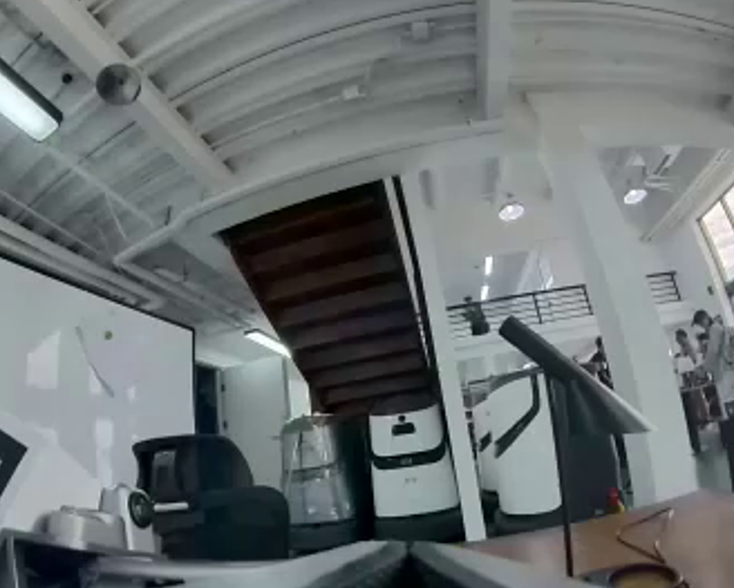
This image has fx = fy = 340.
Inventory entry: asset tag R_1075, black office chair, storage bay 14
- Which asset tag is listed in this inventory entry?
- R_1075
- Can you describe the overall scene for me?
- This is a bright, white industrial-style interior with exposed ceiling beams and a dark staircase rising through the middle. White and dark machines stand beneath and beside the stairs, with a black office chair and a large whiteboard to the left. On the right, a few people are gathered in the background near a tall window.
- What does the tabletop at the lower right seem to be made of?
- It looks like brown wood, or a wood-look surface.
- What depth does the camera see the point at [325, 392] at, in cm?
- 349 cm
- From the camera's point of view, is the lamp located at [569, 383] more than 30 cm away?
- Yes
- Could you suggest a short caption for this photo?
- Robots parked beneath an office staircase
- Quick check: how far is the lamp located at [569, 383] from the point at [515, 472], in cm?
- 140 cm
